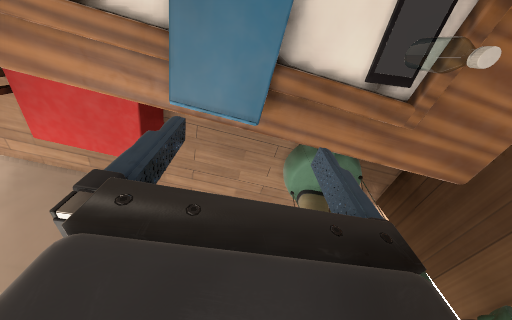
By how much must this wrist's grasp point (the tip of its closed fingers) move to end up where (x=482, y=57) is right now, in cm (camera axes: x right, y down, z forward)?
(30.1, -12.1, 8.5)

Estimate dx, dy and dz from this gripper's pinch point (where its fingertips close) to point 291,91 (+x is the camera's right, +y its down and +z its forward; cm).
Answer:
(7.6, -12.9, 22.4)

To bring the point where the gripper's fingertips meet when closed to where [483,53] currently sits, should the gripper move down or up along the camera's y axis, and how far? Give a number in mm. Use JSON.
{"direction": "up", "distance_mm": 125}

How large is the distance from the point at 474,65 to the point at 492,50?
20mm

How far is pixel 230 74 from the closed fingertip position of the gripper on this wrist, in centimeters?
25.6

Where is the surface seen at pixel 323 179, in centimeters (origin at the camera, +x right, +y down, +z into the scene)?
(5.1, 1.5, 13.7)

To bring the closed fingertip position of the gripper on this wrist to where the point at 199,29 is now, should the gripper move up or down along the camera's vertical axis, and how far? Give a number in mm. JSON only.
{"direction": "up", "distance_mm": 214}

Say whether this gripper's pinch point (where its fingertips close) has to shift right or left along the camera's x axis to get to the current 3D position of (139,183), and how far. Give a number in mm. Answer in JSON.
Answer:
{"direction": "left", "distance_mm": 38}

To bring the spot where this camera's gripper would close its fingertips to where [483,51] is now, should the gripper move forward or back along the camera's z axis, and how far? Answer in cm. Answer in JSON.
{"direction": "forward", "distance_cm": 8.3}

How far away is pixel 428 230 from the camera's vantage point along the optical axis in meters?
1.14

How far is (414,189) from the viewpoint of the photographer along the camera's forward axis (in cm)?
128.5

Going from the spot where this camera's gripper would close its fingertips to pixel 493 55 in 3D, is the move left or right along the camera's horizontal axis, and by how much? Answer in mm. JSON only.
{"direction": "right", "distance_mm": 313}

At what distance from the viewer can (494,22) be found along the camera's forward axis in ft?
1.00

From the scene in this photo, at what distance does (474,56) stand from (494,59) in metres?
0.02

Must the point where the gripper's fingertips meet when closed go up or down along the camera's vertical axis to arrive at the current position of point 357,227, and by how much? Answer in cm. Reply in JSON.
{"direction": "down", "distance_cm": 4.0}

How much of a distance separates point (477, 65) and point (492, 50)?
0.74 inches

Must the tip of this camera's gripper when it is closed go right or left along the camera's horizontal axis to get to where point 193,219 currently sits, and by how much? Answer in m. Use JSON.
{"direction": "left", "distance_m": 0.017}

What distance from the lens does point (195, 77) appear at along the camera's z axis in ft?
1.17

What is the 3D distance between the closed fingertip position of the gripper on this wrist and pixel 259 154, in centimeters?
122.1

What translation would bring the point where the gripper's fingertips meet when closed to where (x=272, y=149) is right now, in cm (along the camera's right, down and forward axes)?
(12.5, -6.4, 119.3)
